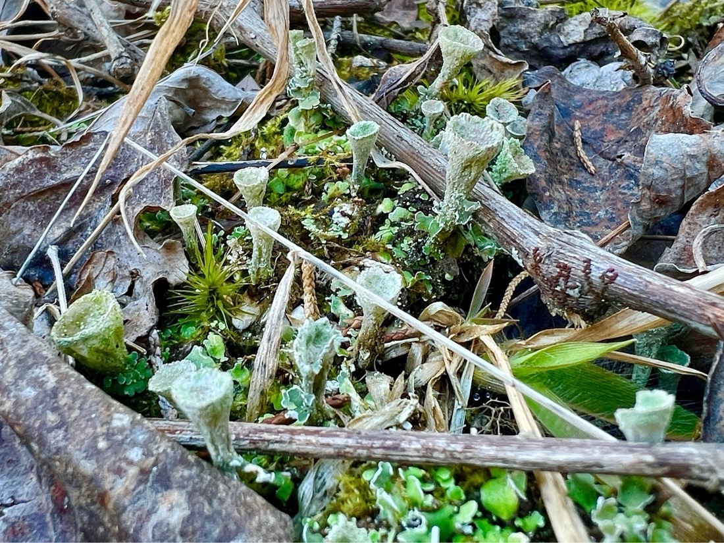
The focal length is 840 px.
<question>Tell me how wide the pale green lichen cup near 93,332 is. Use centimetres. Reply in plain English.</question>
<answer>Measured across, the pale green lichen cup near 93,332 comes to 0.9 cm.</answer>
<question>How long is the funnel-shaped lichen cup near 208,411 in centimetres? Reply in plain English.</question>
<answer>Tip to tip, the funnel-shaped lichen cup near 208,411 measures about 1.3 cm.</answer>
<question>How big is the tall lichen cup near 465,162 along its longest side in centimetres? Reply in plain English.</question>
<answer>The estimated length of the tall lichen cup near 465,162 is 1.7 cm.</answer>
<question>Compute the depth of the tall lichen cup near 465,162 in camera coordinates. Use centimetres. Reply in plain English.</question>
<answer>Along the camera's viewing axis, the tall lichen cup near 465,162 is 12.0 cm out.</answer>
